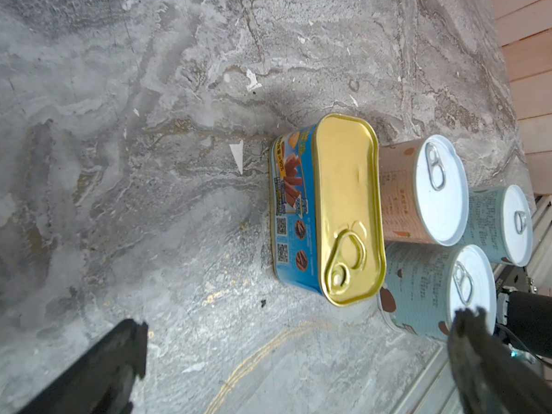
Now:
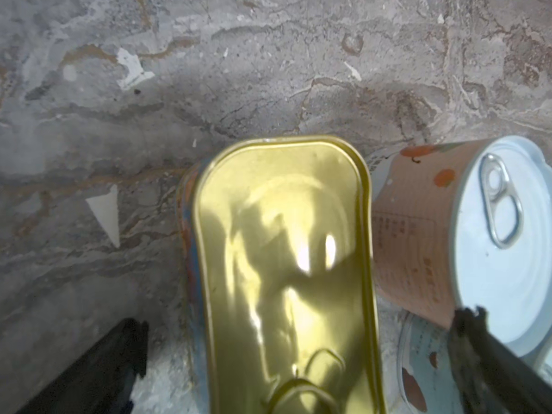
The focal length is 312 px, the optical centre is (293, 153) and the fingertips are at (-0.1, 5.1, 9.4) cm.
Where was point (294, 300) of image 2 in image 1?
[346, 193]
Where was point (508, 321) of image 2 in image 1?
[440, 230]
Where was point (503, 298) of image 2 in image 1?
[438, 215]
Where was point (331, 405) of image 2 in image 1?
[362, 248]
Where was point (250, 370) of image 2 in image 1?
[330, 219]
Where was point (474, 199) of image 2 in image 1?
[423, 163]
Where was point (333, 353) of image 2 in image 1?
[361, 224]
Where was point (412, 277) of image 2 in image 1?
[393, 203]
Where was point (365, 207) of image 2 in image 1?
[375, 157]
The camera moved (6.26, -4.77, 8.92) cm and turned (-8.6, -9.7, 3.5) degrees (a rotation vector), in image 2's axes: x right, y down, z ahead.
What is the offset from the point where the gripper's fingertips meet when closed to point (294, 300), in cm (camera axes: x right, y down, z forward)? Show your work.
In image 1: (346, 193)
Lens distortion: small
Without the rotation = (346, 193) rotated by (8.6, 9.7, -3.5) degrees = (403, 142)
Parallax in y = 142 - 300 = -158 px
Pixels from centre = 142 - 153 = -11 px
Depth = (focal length * move down - pixels from centre * move ahead) / parallax = (312 * (-4.77) - (-11) * 8.92) / (-158) = (-1488.24 - (-98.12)) / (-158) = -1390.12 / (-158) = 8.8 cm
Right of the camera: about 0.0 cm
Down from the camera: about 3.9 cm
Offset = (right, down, depth) - fingertips = (0.0, 3.9, 8.8) - (-0.1, 5.1, 9.4) = (0.1, -1.2, -0.6) cm
Would closing now pinch that exact spot? maybe
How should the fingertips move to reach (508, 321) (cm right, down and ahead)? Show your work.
In image 1: (440, 230)
Lens distortion: small
Without the rotation = (440, 230) rotated by (8.6, 9.7, -3.5) degrees = (510, 176)
Parallax in y = 176 - 321 = -145 px
Pixels from centre = 176 - 153 = 23 px
Depth = (focal length * move down - pixels from centre * move ahead) / parallax = (312 * (-4.77) - 23 * 8.92) / (-145) = (-1488.24 - 205.16) / (-145) = -1693.4 / (-145) = 11.7 cm
Right of the camera: about 8.1 cm
Down from the camera: about 5.9 cm
Offset = (right, down, depth) - fingertips = (8.1, 5.9, 11.7) - (-0.1, 5.1, 9.4) = (8.2, 0.8, 2.3) cm
Would closing now pinch that exact spot? no
